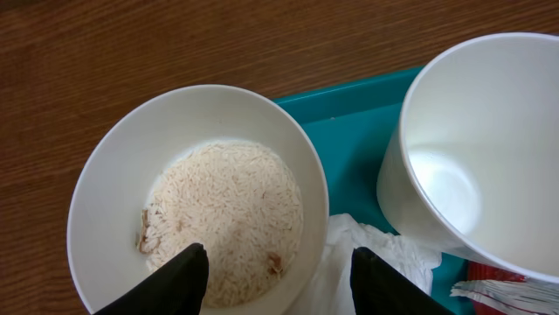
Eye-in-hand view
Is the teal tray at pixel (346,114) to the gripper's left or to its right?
right
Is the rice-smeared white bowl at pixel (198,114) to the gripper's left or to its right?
left
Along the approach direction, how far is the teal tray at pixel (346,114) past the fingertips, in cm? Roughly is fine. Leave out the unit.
11
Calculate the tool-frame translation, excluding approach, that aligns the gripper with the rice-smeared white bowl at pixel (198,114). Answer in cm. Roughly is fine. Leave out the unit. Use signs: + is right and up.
[-4, 3]
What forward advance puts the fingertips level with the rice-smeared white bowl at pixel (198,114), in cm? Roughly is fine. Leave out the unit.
8
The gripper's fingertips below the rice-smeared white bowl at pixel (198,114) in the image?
yes
